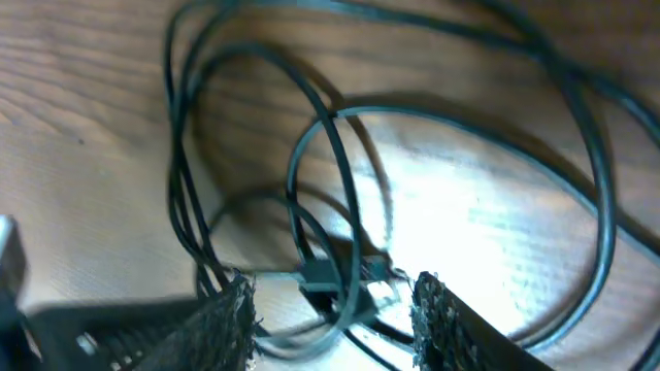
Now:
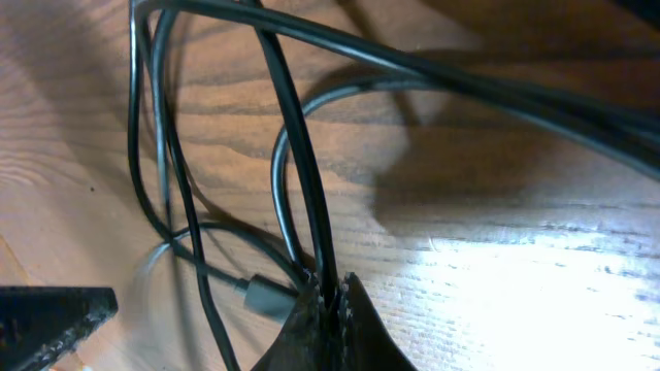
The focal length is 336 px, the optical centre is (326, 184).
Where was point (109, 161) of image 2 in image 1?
[123, 121]
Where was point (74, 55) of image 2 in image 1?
[126, 16]
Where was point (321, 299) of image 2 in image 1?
on the gripper
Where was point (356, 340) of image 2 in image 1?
on the gripper
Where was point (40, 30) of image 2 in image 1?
out of view
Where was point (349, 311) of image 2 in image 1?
on the gripper
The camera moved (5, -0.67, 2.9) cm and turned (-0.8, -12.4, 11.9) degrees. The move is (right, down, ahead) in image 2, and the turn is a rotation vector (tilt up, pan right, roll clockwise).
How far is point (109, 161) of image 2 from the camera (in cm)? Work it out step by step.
In image 1: (123, 121)
Lens distortion: small
Corrected for the turn = (123, 121) rotated by (0.8, 12.4, -11.9) degrees = (203, 155)
Disparity in x = 203 - 109 = 94 px
Pixels from centre = 203 - 326 = -123 px
Depth = (focal length · move right - pixels from centre · move ahead) / disparity = (336 · 5 - (-123) · 2.9) / 94 = (1680 - (-356.7)) / 94 = 2036.7 / 94 = 21.7 cm
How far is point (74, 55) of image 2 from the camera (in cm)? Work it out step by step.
In image 1: (126, 16)
Lens distortion: small
Corrected for the turn = (126, 16) rotated by (0.8, 12.4, -11.9) degrees = (187, 61)
Disparity in x = 187 - 74 = 113 px
Pixels from centre = 187 - 326 = -139 px
Depth = (focal length · move right - pixels from centre · move ahead) / disparity = (336 · 5 - (-139) · 2.9) / 113 = (1680 - (-403.1)) / 113 = 2083.1 / 113 = 18.4 cm
